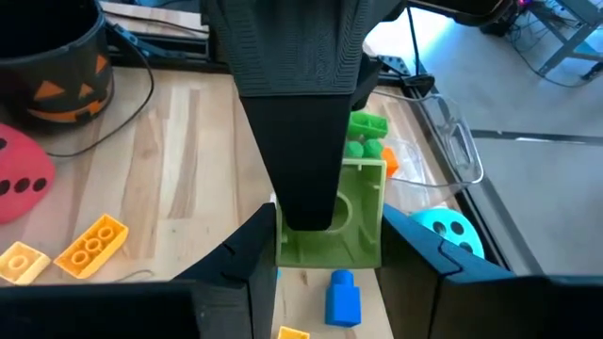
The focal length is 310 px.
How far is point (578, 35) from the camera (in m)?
2.57
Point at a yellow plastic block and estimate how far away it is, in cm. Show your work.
Position in the image: (97, 244)
Edge pixels: (81, 235), (105, 260)
Span in pixels = √((105 − 81)² + (260 − 235)²) = 35 px
Real span ≈ 3.7 cm
Depth = focal length × real span ÷ span in pixels = 310 × 3.7 ÷ 35 = 32.8 cm
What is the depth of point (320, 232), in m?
0.09
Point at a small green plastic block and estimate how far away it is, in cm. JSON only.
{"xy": [367, 125], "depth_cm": 49.5}
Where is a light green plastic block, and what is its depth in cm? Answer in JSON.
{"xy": [340, 248], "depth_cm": 9.2}
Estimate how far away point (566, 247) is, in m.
1.66
